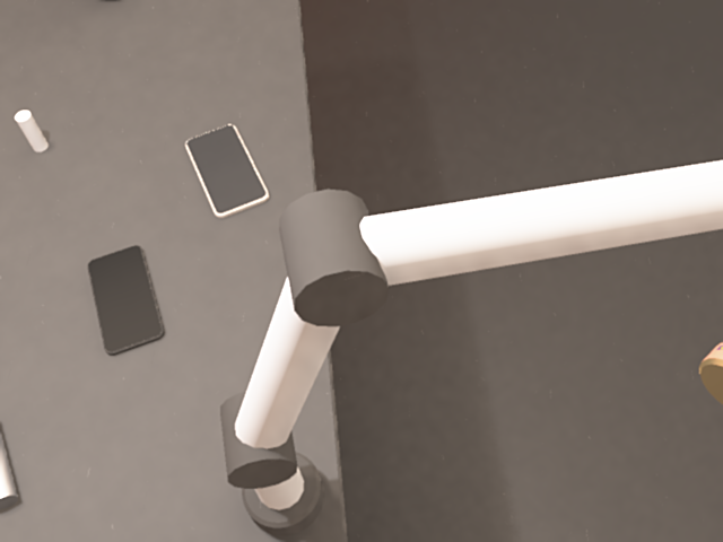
Does the camera see the surface at (x=615, y=446) at a greater distance than the phone at (x=226, y=171)? Return JSON.
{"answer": true}
Figure out whether the cylinder at (x=32, y=131) or the surface at (x=679, y=160) is nearer the camera. Return JSON.
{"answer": "cylinder at (x=32, y=131)"}
Find the distance between the surface at (x=392, y=122) and the camera. Measure in centimeters. Return JSON.
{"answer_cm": 231.8}
What distance separates the surface at (x=1, y=203) from the camera? Measure in centimeters. Return JSON.
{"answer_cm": 116.5}
Range to the surface at (x=235, y=186)? Measure in centimeters. Return JSON.
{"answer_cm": 113.2}
Under 50cm from the camera, the surface at (x=246, y=495)? Return JSON.
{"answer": false}
Length of the straight line joining the phone at (x=226, y=171) and the cylinder at (x=32, y=131)? Measure in centimeters. Return JSON.
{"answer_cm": 29.5}
